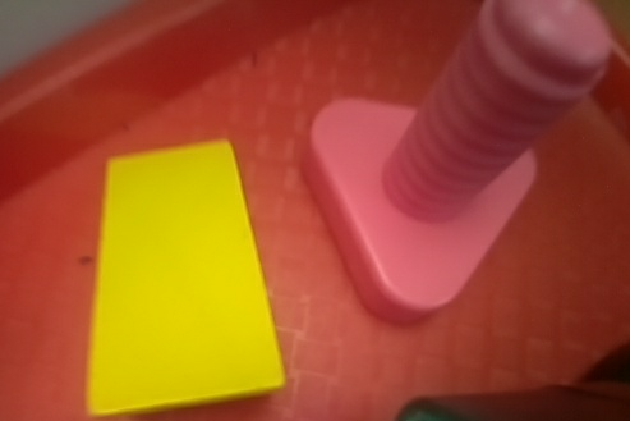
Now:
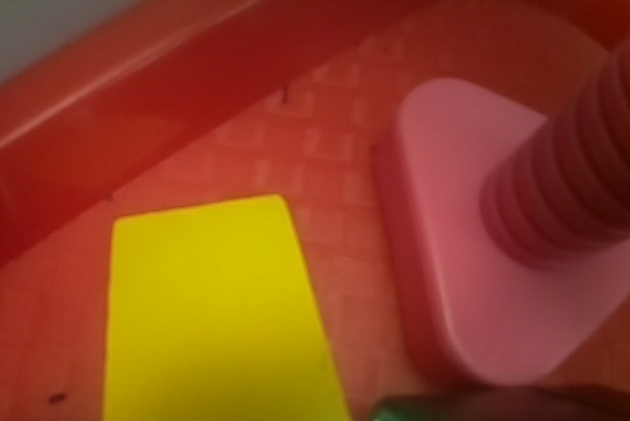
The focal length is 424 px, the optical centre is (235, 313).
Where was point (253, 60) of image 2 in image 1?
[230, 34]
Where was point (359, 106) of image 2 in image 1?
[308, 69]
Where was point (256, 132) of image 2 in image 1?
[232, 86]
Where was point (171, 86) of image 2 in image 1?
[172, 50]
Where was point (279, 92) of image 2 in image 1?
[250, 59]
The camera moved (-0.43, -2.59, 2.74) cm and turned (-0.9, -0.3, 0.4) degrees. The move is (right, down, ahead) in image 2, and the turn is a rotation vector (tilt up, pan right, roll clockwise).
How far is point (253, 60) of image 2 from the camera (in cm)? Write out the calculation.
Same point in image 1: (230, 34)
Lens distortion: too large to triangulate
Depth ≈ 7.3 cm
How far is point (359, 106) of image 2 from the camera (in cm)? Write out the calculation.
Same point in image 1: (308, 69)
Lens distortion: too large to triangulate
Depth ≈ 7.8 cm
